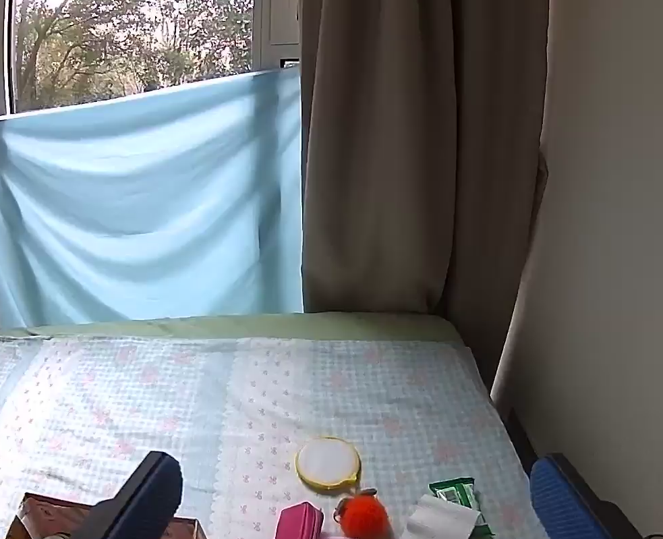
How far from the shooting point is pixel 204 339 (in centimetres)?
96.6

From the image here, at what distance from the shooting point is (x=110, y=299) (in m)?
1.262

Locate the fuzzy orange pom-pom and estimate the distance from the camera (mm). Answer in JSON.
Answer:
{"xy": [364, 517], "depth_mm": 494}

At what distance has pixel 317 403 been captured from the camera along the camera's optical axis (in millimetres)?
780

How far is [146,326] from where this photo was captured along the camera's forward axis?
102.3cm

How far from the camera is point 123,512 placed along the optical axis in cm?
7.4

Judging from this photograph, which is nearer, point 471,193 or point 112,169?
point 471,193

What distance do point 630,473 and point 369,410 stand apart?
506 millimetres

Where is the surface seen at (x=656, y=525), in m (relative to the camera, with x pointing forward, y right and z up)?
(0.394, 0.506, -0.370)

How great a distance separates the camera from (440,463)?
63.2cm

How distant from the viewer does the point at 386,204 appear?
0.931 m

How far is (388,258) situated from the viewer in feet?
3.272

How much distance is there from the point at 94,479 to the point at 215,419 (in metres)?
0.272

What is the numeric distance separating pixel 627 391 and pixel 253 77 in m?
1.116

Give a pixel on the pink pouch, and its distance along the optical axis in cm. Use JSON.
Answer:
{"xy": [295, 537], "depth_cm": 47.0}

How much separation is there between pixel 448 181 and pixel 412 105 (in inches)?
8.12

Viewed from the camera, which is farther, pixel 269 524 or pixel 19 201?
pixel 19 201

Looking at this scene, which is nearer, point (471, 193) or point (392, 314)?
point (471, 193)

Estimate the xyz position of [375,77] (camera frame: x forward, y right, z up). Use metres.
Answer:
(0.814, 0.087, 0.413)
